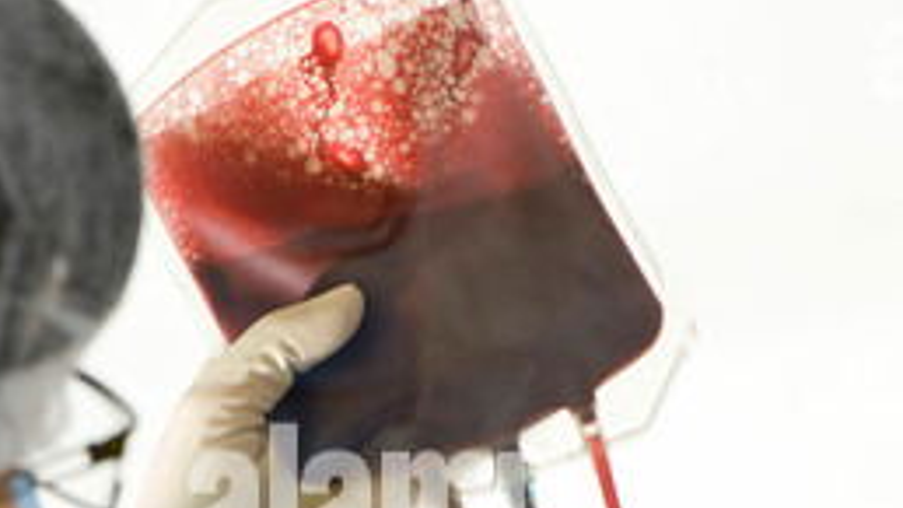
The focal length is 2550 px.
As far as I can tell, the eyeglasses at pixel (85, 450) are 35 inches from the camera.
